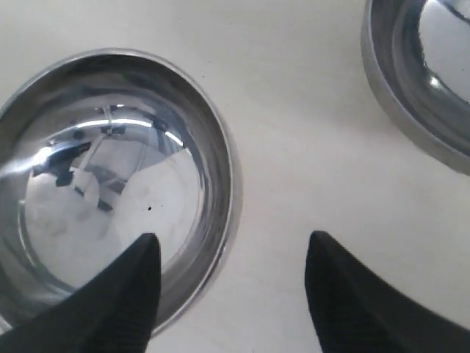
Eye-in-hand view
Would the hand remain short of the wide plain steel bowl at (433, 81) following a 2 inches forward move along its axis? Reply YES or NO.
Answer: YES
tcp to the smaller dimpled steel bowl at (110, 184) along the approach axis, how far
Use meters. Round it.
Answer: Around 0.11 meters forward.
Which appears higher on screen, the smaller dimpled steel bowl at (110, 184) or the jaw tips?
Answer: In the photo, the smaller dimpled steel bowl at (110, 184) appears higher than the jaw tips.
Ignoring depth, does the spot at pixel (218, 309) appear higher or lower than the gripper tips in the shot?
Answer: The spot at pixel (218, 309) is lower in the shot.
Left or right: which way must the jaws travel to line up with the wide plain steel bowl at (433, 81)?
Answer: I'm going with right.
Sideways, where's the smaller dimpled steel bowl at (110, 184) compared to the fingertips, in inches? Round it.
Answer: It's 3 inches to the left.
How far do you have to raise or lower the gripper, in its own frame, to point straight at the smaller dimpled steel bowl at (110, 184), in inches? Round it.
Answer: Move 1 inch down.
